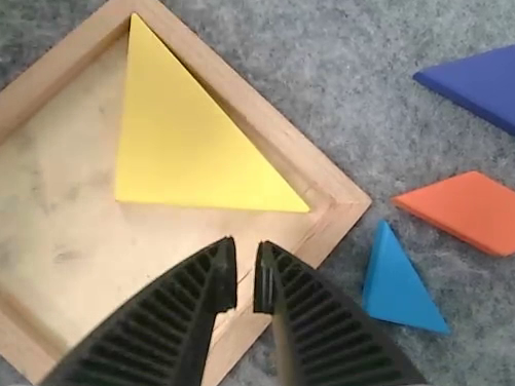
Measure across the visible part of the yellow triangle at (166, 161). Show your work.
True size ≈ 4.8 cm
Edge pixels: (120, 202), (224, 110)
Apparent size = √((224 − 120)² + (202 − 110)²) = 139 px
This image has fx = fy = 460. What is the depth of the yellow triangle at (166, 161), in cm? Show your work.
Distance = focal length × true size / apparent size = 460 × 4.8 / 139 = 15.9 cm
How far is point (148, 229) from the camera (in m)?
0.17
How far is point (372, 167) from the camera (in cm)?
18.3
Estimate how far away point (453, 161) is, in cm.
18.8
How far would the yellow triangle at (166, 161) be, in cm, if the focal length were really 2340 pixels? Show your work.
Distance = focal length × true size / apparent size = 2340 × 4.8 / 139 = 80.8 cm
